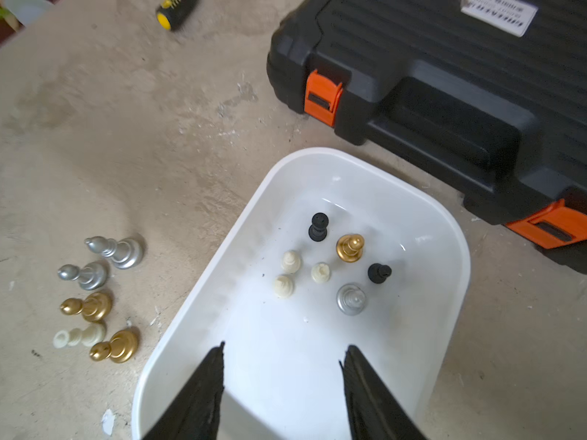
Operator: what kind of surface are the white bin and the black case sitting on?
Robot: they're on a worn, stained greyish-brown surface that looks like concrete.
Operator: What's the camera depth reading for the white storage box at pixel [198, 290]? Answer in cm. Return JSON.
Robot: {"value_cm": 17.4}
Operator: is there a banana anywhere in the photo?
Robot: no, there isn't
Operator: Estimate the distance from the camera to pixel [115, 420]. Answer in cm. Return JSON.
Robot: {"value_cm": 20.6}
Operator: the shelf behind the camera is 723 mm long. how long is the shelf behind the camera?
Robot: 723 mm
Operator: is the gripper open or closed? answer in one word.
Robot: open
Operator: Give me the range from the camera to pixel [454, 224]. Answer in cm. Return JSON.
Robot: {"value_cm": 19.0}
